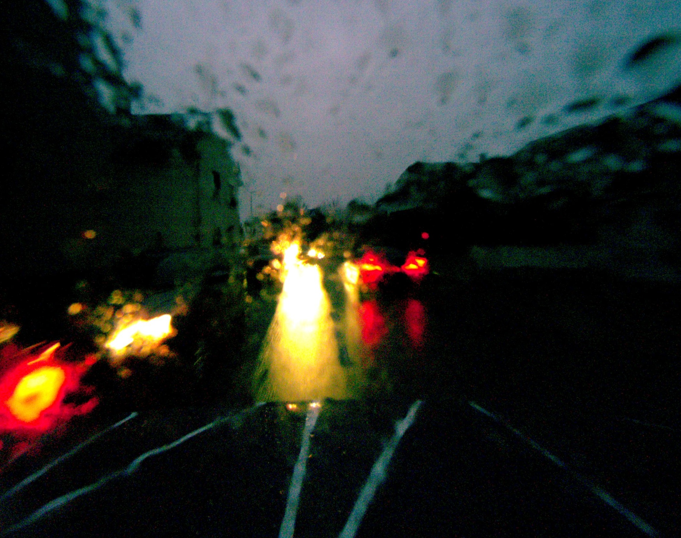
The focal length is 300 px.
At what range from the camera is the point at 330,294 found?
34.0 feet

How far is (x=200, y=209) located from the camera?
12383 millimetres

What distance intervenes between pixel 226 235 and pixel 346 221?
105ft

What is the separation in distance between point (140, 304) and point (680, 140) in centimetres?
2215

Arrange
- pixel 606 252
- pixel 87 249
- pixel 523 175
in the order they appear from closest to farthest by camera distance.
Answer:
pixel 87 249 < pixel 606 252 < pixel 523 175

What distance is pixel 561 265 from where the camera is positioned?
10.6 meters

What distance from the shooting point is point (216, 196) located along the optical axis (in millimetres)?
15224

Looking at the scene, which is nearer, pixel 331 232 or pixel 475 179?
pixel 475 179

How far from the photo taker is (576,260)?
10535 millimetres

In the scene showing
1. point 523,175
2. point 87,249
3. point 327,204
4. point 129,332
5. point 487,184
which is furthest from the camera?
point 327,204

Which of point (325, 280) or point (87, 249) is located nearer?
point (87, 249)

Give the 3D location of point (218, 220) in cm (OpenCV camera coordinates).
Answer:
(-625, -244, 1490)

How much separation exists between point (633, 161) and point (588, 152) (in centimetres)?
204

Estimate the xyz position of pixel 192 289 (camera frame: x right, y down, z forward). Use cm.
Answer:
(-222, 30, 441)

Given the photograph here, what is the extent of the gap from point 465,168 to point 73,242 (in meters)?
36.9

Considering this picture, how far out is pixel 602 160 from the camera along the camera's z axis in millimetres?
16913

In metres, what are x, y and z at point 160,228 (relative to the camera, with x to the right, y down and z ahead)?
(-7.72, -1.70, 12.37)

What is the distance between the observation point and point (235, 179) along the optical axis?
62.4ft

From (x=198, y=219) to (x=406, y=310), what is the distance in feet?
30.7

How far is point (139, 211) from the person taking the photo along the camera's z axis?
1224cm

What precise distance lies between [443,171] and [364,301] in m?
29.6

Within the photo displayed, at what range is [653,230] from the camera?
30.7 feet

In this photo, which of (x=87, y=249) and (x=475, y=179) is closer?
(x=87, y=249)
